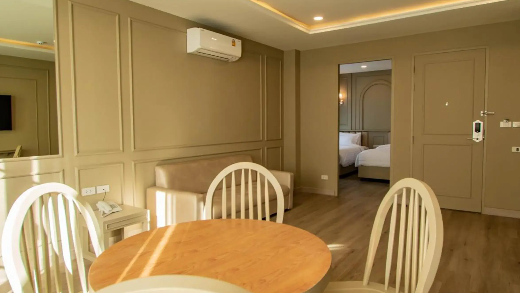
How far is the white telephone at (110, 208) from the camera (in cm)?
289.5
